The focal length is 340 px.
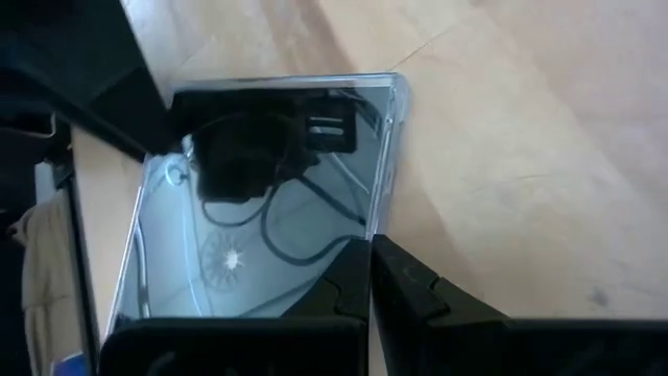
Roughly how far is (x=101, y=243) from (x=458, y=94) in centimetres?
18.9

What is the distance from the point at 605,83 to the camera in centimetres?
8.4

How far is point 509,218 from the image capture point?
90 millimetres

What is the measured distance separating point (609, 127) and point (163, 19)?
0.652 feet

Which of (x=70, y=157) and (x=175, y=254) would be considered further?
(x=70, y=157)

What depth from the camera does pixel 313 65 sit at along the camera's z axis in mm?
127

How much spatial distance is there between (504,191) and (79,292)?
216mm

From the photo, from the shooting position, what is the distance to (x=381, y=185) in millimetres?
109

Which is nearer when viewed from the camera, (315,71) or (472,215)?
(472,215)

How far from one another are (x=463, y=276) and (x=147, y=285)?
5.35 inches

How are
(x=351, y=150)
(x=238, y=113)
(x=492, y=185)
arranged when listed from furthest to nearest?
1. (x=238, y=113)
2. (x=351, y=150)
3. (x=492, y=185)

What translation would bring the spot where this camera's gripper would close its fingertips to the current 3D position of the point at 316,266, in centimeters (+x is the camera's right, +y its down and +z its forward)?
(-1.7, 0.8, 0.8)

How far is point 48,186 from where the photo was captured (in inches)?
8.37

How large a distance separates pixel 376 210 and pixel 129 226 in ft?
0.427

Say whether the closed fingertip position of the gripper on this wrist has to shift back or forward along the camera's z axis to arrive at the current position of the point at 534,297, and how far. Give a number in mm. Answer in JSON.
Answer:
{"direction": "back", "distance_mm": 24}

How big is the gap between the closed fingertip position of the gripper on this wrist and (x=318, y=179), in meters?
0.030

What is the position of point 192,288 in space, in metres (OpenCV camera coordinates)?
(-0.060, 0.041, 0.139)

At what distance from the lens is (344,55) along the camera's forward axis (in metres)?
0.121

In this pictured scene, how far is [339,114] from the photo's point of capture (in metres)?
0.120

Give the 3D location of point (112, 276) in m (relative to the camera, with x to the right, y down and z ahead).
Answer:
(-0.114, 0.044, 0.170)

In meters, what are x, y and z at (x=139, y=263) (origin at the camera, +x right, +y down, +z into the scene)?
(-0.092, 0.035, 0.157)

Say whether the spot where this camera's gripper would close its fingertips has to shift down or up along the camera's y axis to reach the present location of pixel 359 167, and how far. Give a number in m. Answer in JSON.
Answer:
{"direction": "up", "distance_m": 0.026}

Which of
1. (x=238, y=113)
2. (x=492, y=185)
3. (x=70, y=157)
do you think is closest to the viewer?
(x=492, y=185)

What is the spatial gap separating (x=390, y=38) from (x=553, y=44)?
4.8 cm

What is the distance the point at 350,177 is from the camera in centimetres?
11.5

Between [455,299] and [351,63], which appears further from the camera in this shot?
[351,63]

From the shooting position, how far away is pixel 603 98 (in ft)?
0.274
